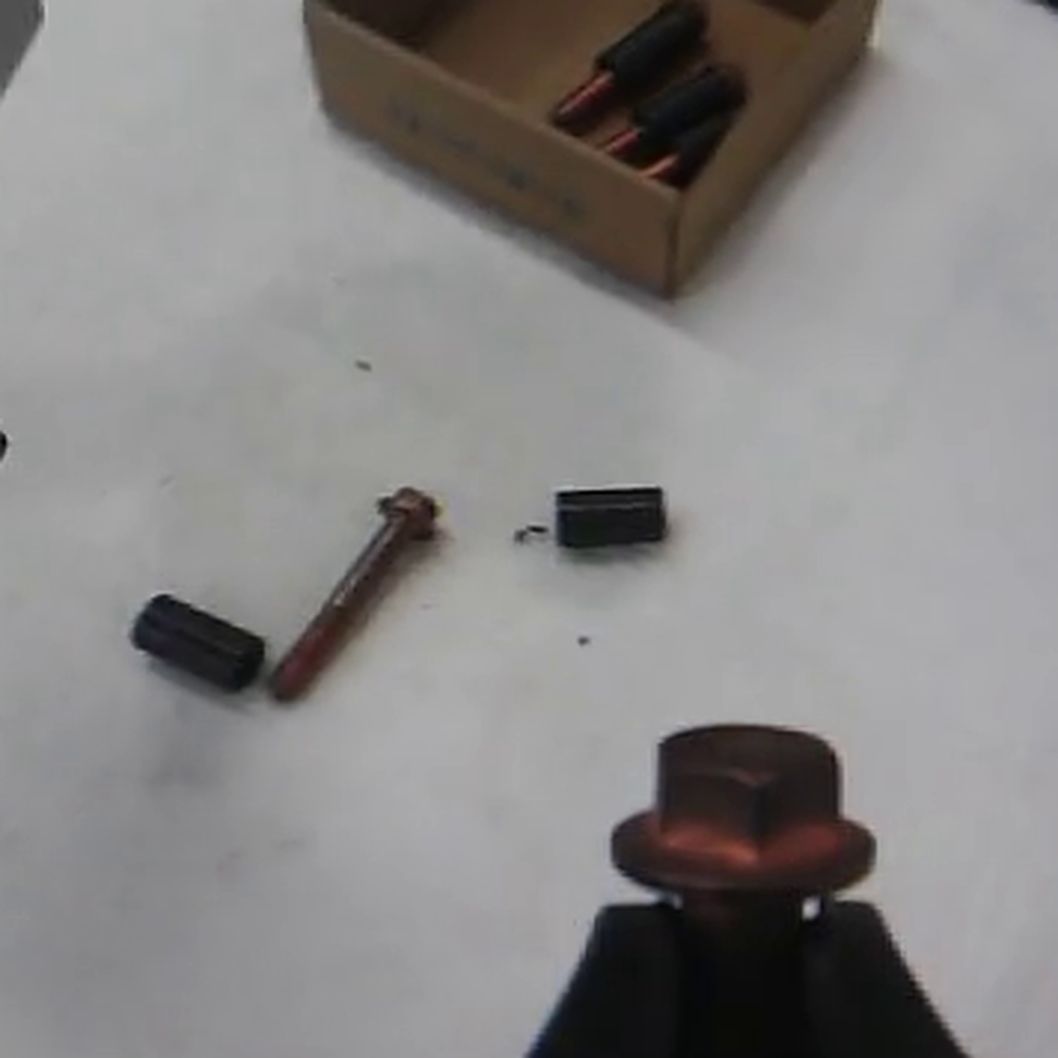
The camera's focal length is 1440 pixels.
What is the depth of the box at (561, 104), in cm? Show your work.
Physical size ≈ 19.0 cm
Edges: (322, 104), (827, 104)
Size in pixels = 827 - 322 = 505 px
Distance from the camera = focal length * physical size / size in pixels = 1440 * 19.0 / 505 = 54.2 cm
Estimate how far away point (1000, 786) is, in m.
0.45
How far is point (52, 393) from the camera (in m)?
0.49
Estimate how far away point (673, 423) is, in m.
0.51
